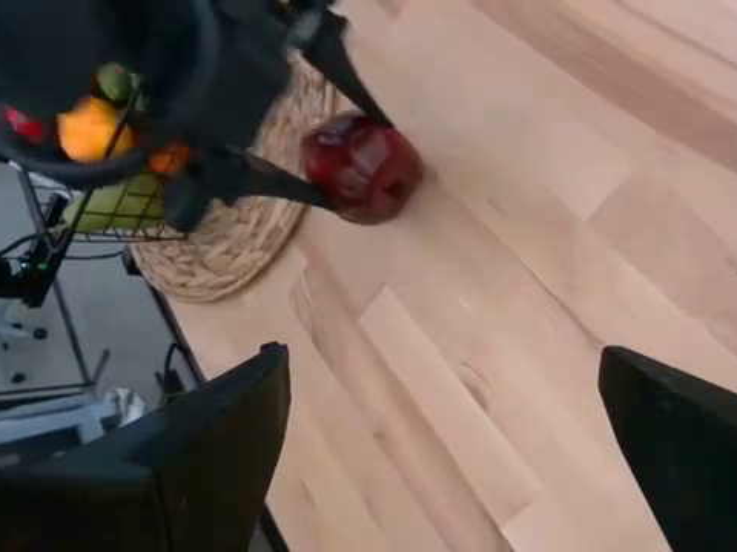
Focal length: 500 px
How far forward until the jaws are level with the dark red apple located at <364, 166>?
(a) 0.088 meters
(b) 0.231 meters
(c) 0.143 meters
(b)
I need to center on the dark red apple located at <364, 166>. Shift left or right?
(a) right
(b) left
(b)
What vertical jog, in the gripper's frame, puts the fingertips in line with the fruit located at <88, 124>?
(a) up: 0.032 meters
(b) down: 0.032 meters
(a)
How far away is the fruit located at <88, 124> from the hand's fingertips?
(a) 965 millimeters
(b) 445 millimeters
(b)
